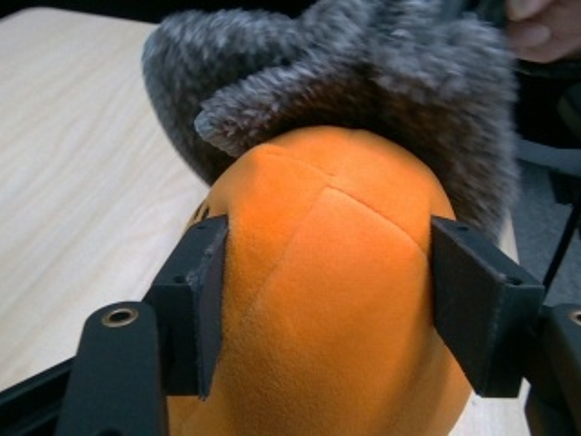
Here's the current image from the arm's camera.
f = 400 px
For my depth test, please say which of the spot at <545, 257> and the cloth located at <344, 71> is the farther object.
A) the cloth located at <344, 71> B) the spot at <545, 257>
B
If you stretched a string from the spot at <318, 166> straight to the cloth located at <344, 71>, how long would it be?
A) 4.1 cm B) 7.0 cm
A
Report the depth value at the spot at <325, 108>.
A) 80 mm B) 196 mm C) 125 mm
C
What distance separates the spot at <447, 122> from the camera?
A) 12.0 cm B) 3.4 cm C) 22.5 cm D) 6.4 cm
A
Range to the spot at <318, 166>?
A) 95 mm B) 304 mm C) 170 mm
A
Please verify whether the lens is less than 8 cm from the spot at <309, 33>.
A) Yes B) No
B
